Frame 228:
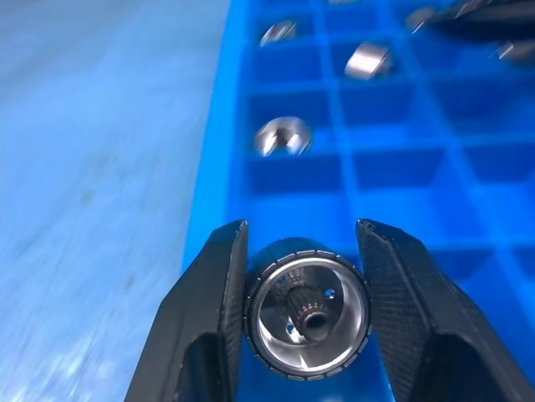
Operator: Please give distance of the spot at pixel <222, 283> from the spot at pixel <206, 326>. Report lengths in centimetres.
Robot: They're about 1.0 cm apart.
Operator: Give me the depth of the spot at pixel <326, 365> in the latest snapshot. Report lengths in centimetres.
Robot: It's roughly 9.3 cm from the lens.
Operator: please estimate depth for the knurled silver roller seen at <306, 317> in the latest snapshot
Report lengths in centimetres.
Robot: Its depth is about 8.7 cm.
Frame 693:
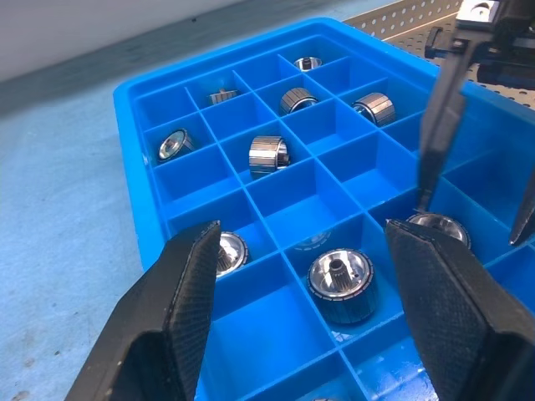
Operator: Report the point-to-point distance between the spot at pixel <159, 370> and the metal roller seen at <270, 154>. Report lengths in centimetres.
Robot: roughly 19.2 cm
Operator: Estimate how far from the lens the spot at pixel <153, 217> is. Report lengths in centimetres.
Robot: 18.0 cm, roughly.
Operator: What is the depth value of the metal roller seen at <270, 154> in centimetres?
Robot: About 24.1 cm from the camera.
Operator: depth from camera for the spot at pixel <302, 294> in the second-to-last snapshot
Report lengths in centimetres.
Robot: It's about 9.1 cm away.
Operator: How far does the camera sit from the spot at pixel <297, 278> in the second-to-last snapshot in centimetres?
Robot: Roughly 9.4 cm from the viewpoint.
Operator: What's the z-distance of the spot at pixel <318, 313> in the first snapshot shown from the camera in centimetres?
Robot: It's about 8.7 cm away.
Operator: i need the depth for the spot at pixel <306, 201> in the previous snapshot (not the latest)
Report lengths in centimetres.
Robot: I'd estimate 16.8 cm.
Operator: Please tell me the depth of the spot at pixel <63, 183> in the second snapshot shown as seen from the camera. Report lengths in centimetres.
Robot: The camera is 31.1 cm from the spot at pixel <63, 183> in the second snapshot shown.
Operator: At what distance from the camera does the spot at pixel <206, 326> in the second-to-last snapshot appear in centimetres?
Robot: Estimated at 6.2 cm.
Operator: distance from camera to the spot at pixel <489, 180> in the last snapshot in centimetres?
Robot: Approximately 21.2 cm.
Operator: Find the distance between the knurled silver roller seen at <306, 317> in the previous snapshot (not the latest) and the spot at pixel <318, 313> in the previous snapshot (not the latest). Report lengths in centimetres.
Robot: Roughly 0.3 cm.
